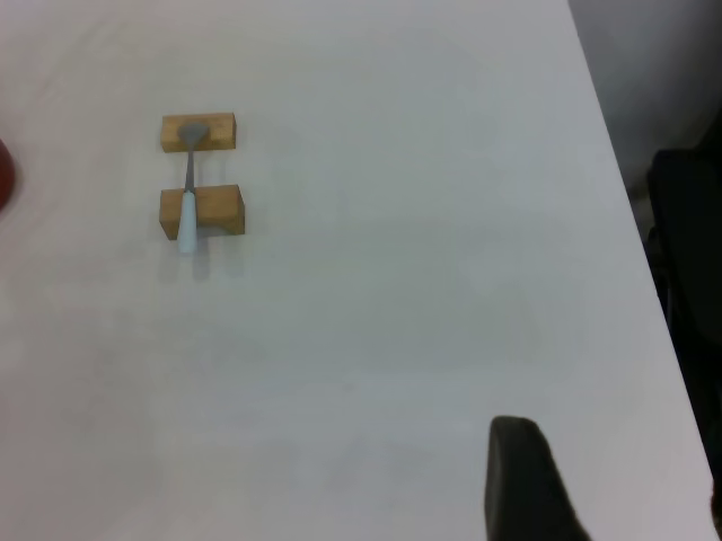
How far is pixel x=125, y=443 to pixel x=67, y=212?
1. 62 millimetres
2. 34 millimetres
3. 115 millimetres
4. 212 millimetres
4
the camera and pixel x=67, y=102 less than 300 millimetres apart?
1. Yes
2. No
2
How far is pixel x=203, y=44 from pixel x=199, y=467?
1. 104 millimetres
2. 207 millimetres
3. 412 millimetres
3
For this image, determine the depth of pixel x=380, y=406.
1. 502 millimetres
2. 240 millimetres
1
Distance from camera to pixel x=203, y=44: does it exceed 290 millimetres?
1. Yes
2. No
1
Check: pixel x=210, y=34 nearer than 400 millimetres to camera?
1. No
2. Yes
1
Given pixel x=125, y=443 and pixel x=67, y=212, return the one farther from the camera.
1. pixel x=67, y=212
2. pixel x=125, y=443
1
